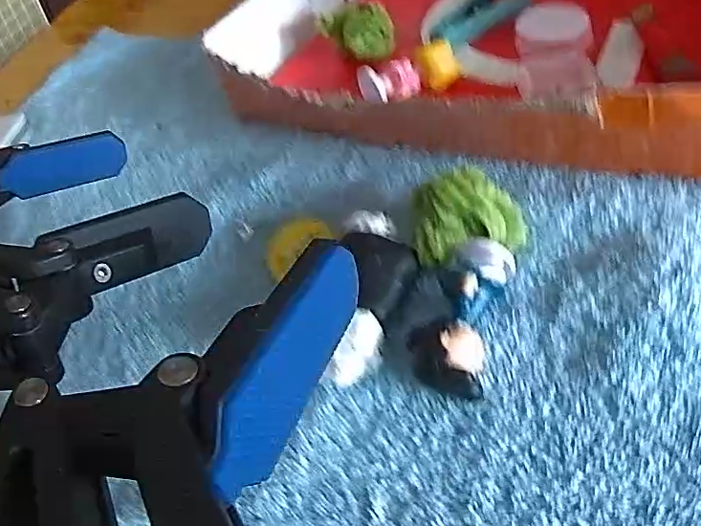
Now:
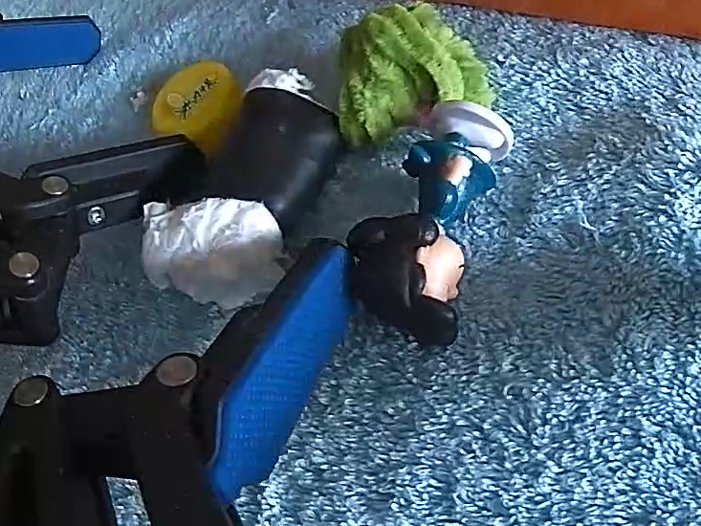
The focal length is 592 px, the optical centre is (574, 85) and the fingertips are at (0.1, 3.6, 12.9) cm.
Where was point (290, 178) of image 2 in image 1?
[387, 294]
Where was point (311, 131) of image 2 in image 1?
[397, 262]
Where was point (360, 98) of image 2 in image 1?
[432, 238]
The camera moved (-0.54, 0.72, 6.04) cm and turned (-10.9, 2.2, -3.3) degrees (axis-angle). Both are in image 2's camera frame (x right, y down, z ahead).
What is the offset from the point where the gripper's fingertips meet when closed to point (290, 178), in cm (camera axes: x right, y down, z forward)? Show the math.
Same point in image 1: (387, 294)
Lens distortion: noticeable, but triangulation still works here
With the camera's turn undone = (387, 294) rotated by (10.9, -2.2, 3.3) degrees = (363, 165)
Disparity in x = 363 - 290 = 73 px
Pixels from centre = 363 - 574 = -211 px
Depth = (focal length * move right - pixels from centre * move ahead) / disparity = (592 * (-0.54) - (-211) * 6.04) / 73 = (-319.68 - (-1274.44)) / 73 = 954.76 / 73 = 13.1 cm
Right of the camera: about -7.0 cm
Down from the camera: about 2.2 cm
From the fingertips = (right, down, depth) - fingertips = (-7.0, 2.2, 13.1) - (0.1, 3.6, 12.9) = (-7.1, -1.4, 0.2) cm
Would closing now pinch that exact spot? no
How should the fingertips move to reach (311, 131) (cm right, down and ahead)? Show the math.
Same point in image 1: (397, 262)
Lens distortion: too large to triangulate
Depth: about 13.0 cm
Right of the camera: about -6.2 cm
Down from the camera: about 1.1 cm
From the fingertips = (right, down, depth) - fingertips = (-6.2, 1.1, 13.0) - (0.1, 3.6, 12.9) = (-6.3, -2.5, 0.1) cm
Would closing now pinch that exact spot? no
